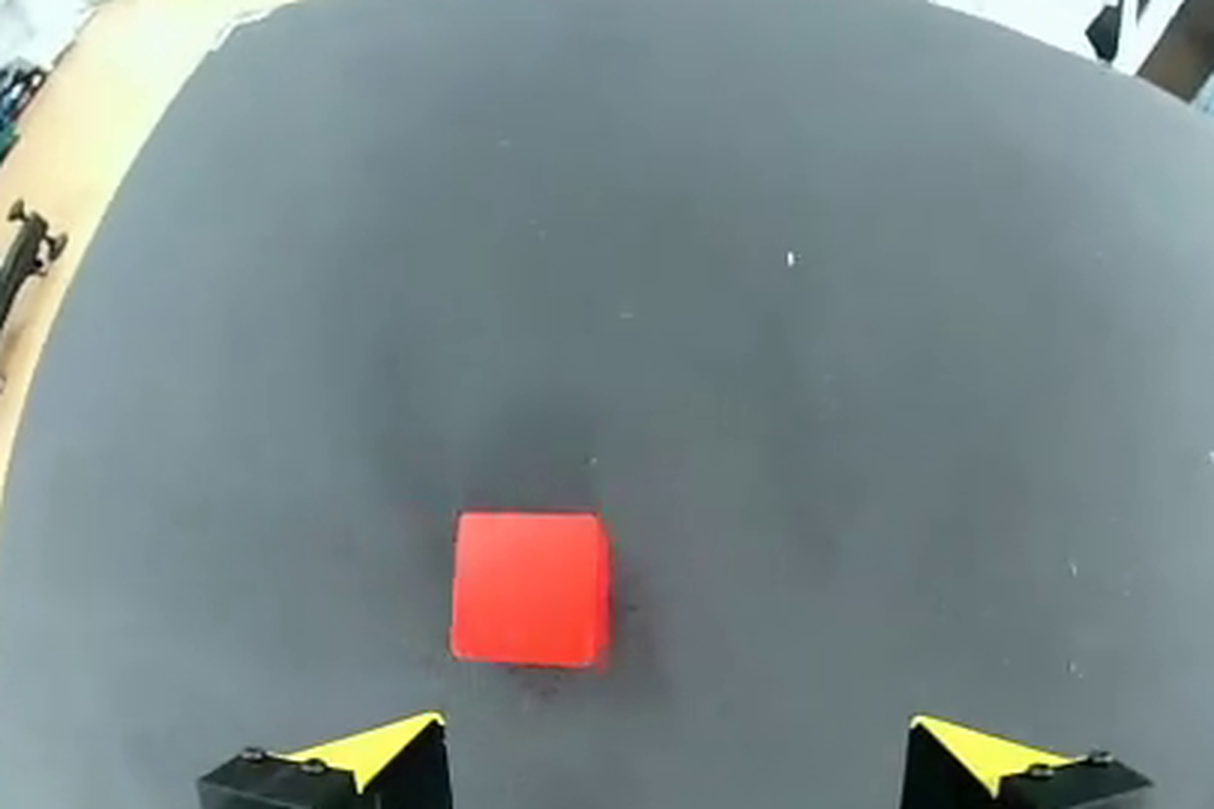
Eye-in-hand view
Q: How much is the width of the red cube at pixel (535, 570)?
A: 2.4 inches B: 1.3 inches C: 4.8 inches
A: B: 1.3 inches
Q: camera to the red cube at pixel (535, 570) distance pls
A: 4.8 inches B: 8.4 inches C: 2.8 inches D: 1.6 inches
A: A: 4.8 inches
